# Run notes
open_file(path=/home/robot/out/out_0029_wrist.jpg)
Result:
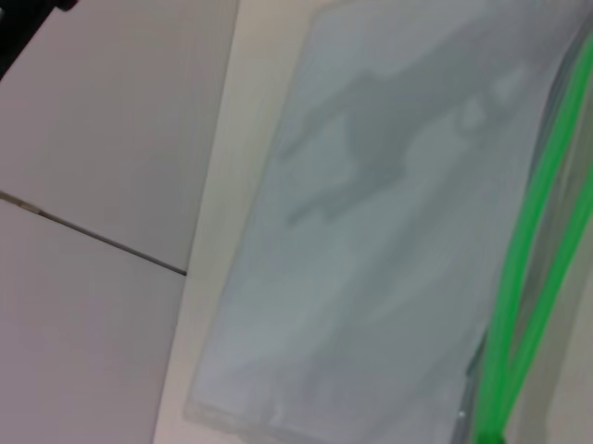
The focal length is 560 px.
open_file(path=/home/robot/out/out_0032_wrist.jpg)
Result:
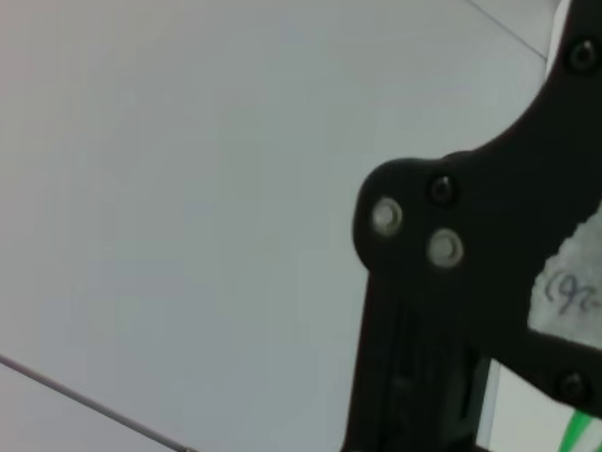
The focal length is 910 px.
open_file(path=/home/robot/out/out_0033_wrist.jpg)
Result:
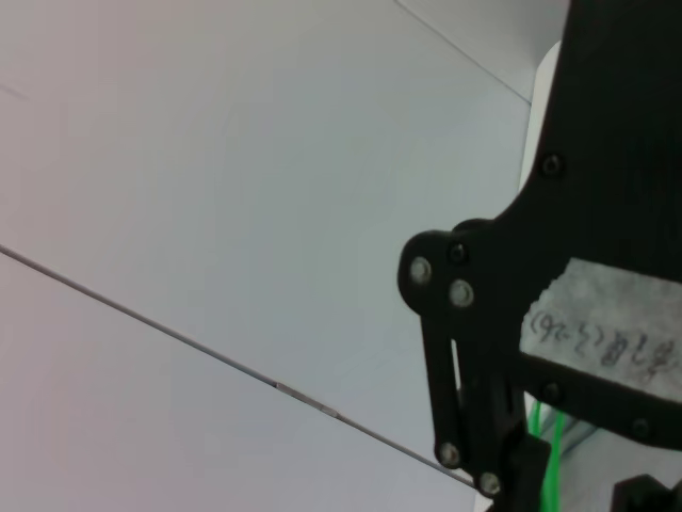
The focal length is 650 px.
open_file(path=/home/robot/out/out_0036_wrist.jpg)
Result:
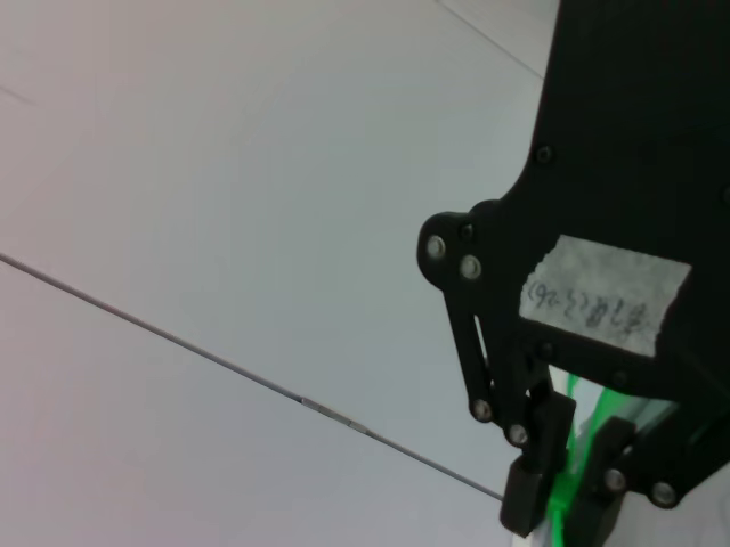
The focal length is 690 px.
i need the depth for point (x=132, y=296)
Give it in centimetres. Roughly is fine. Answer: 39 centimetres
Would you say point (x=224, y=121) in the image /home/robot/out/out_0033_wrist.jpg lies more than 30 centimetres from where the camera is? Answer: yes
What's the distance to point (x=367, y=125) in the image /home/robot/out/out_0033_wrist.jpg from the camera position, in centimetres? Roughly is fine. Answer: 54 centimetres
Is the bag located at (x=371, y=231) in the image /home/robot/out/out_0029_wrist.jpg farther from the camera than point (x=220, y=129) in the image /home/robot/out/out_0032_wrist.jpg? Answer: no
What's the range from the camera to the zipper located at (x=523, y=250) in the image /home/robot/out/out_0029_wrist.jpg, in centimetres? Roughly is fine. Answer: 26 centimetres
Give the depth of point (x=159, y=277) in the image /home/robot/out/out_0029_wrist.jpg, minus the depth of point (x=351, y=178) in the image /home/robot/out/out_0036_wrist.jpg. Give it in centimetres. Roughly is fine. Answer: -8 centimetres
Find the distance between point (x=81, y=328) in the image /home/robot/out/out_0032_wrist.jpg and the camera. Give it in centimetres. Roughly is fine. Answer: 40 centimetres
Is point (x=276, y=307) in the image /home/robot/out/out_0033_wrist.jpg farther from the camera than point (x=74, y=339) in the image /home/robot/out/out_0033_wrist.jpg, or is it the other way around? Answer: point (x=276, y=307) in the image /home/robot/out/out_0033_wrist.jpg
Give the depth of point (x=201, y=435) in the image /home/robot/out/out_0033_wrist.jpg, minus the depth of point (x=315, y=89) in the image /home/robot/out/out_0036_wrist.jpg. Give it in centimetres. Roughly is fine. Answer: -14 centimetres
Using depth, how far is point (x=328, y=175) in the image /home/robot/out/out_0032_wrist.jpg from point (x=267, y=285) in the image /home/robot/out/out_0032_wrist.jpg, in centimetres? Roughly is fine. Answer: 9 centimetres
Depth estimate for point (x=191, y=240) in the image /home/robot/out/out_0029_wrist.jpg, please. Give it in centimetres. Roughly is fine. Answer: 45 centimetres
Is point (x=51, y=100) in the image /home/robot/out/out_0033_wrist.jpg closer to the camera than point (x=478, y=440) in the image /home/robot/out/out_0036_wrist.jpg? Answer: yes
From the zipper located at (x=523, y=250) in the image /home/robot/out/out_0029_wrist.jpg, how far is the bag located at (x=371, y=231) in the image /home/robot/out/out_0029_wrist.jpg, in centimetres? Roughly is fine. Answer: 9 centimetres
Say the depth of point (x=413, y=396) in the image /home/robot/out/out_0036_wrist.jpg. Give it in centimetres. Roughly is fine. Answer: 45 centimetres
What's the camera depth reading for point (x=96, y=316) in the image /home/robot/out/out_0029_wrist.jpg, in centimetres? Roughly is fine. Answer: 37 centimetres
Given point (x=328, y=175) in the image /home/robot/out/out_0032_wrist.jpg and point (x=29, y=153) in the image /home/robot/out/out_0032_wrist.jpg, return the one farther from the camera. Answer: point (x=328, y=175) in the image /home/robot/out/out_0032_wrist.jpg
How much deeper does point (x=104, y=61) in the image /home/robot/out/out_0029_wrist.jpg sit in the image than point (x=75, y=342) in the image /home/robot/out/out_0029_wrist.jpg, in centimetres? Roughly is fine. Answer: 6 centimetres
